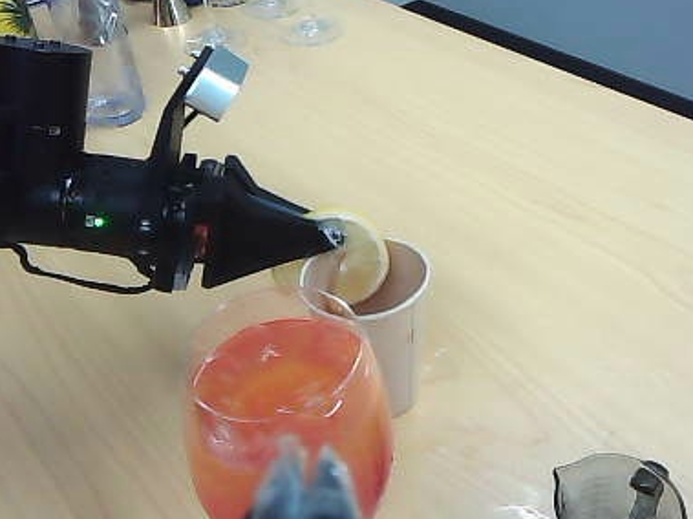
| gripper advance to level with the paper cup at x=383, y=322 | 27.6 cm. |
| forward distance from fingertips along the gripper's pointing direction to the lemon slice at x=362, y=258 | 33.0 cm. |
| the paper cup at x=383, y=322 left-right offset relative to the gripper | Right 0.1 cm. |
